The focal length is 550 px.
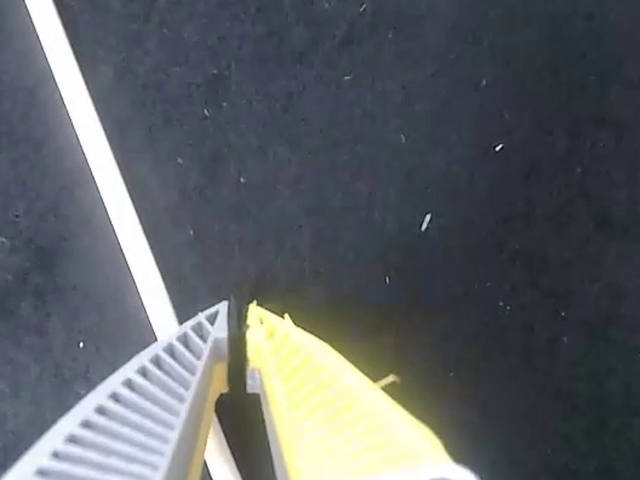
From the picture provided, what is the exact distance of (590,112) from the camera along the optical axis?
5.55 inches

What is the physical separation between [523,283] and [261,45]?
3.40 inches

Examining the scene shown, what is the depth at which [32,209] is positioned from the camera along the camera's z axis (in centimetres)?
12.9

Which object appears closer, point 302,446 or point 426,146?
point 302,446

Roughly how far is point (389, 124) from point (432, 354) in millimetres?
57

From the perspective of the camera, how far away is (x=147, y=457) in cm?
8.3

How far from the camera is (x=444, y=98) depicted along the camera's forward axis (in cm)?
13.8

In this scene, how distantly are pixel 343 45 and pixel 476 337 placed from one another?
79 mm

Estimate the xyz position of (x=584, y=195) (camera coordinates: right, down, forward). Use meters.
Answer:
(0.065, -0.011, 0.140)

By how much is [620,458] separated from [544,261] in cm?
5.0

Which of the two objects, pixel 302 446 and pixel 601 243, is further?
pixel 601 243

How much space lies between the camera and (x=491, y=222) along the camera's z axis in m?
0.14

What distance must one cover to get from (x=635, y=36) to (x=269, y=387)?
0.12 m

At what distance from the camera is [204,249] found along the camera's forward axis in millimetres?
131

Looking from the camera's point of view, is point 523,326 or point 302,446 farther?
point 523,326

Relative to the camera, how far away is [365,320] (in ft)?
0.44

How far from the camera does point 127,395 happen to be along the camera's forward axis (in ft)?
0.31

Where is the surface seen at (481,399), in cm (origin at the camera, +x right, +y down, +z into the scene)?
(3.9, 3.8, 13.5)

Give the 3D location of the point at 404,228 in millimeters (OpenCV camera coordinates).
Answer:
(20, -3, 136)

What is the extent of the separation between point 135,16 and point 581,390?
141 mm

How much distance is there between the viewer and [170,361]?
0.10m
